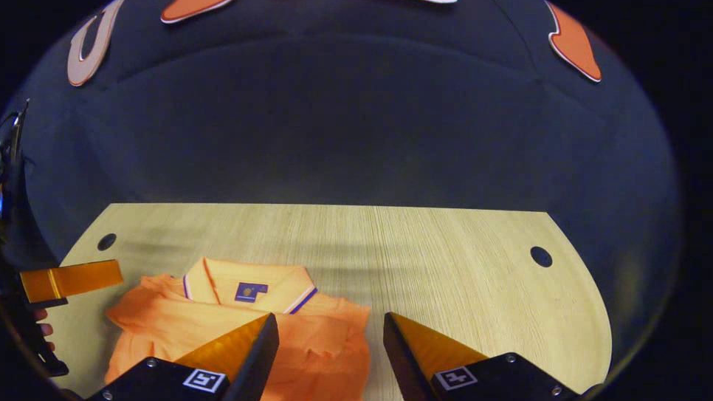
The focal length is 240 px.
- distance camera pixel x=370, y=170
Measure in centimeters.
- 35.0 centimeters
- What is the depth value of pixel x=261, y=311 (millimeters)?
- 215 millimeters
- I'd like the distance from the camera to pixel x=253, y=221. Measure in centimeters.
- 35.3 centimeters
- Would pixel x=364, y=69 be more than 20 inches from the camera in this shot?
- no
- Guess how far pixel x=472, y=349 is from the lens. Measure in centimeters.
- 8.4 centimeters
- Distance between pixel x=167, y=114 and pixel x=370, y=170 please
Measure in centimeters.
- 33.2 centimeters
